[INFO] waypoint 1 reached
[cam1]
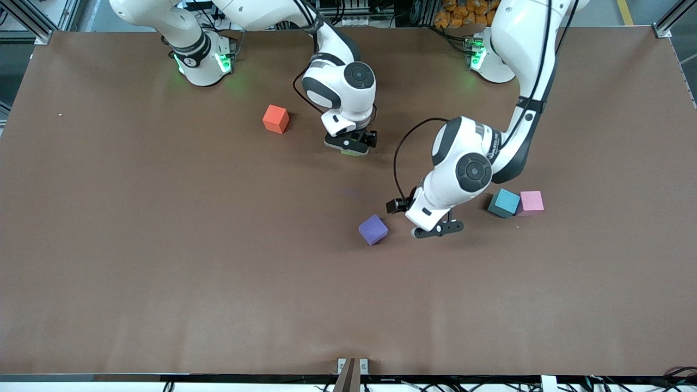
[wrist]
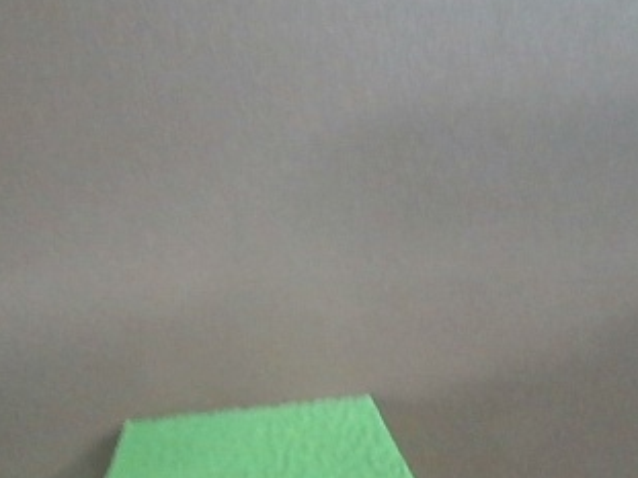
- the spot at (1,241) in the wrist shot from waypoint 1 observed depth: 18.3 centimetres
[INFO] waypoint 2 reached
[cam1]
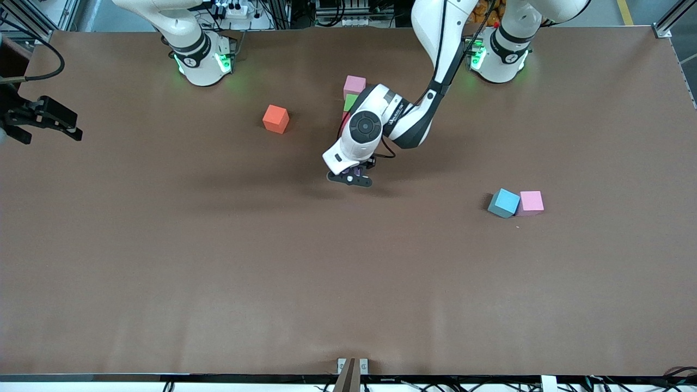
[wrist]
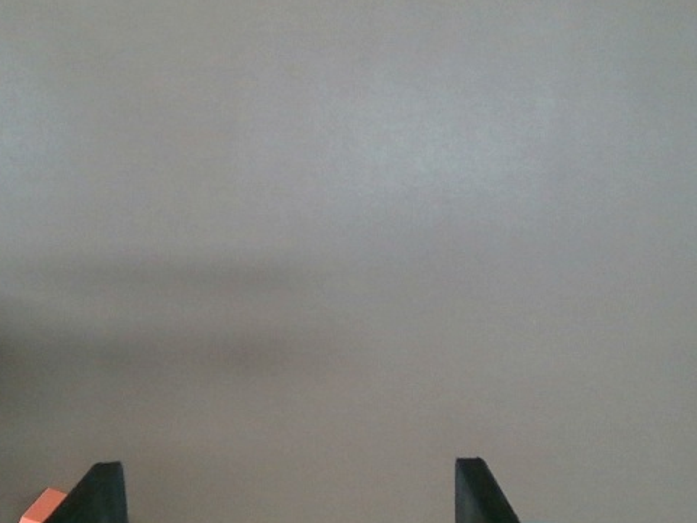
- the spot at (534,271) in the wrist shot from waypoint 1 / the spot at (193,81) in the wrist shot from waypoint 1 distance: 9.6 centimetres
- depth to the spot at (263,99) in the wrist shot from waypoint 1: 18.8 centimetres
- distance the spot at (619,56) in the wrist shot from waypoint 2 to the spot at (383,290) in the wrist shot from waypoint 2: 35.4 centimetres
